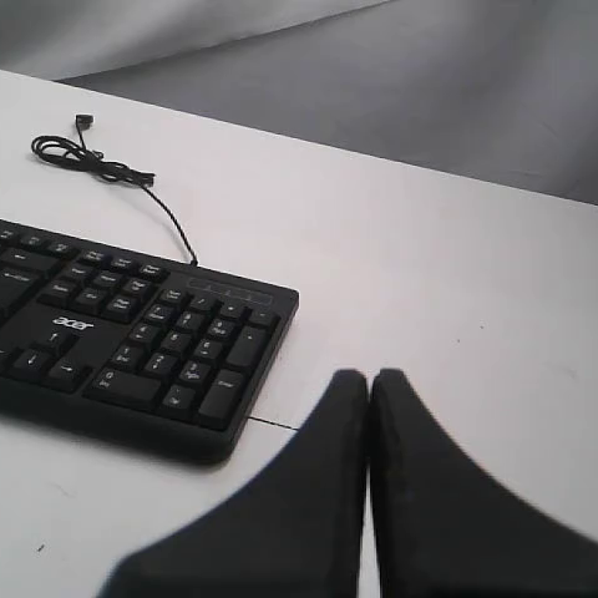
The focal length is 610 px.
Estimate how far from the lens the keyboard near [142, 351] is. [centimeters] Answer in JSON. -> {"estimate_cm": 33.9}
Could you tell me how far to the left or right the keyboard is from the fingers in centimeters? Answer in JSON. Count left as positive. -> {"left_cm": 11.8}
